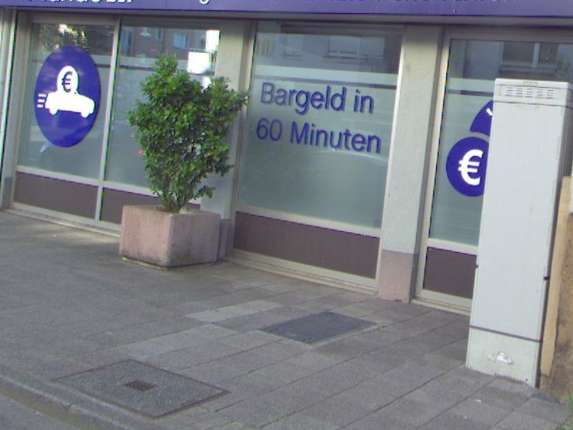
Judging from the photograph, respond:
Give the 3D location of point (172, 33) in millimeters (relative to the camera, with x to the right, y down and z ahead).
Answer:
(-1483, -2362, 10663)

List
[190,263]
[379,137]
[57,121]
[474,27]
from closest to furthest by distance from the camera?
[474,27] → [379,137] → [190,263] → [57,121]

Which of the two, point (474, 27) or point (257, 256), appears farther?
point (257, 256)

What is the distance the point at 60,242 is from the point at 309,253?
2.81m

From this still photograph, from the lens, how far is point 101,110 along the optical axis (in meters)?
9.46

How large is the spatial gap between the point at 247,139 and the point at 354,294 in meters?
2.03

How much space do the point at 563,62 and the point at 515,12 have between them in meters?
2.72

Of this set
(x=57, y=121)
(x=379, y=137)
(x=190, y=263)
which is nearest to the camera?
(x=379, y=137)

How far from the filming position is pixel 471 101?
658cm

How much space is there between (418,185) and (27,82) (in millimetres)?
5741

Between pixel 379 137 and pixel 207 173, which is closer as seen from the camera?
pixel 379 137

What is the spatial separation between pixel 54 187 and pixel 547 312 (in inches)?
274

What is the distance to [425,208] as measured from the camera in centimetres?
681

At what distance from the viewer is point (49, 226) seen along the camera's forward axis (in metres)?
9.75

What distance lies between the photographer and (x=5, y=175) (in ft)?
34.2

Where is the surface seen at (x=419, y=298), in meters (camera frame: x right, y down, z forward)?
(1.21, 0.73, 6.88)

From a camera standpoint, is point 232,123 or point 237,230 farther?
point 237,230

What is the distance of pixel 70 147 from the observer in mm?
9862

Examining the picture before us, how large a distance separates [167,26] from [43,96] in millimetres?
1734

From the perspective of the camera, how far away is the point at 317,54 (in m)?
9.53

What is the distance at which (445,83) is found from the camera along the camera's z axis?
6.71 metres

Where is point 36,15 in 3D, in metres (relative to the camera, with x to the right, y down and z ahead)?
(-3.02, -2.37, 10.05)

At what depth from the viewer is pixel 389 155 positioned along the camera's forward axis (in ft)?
22.8
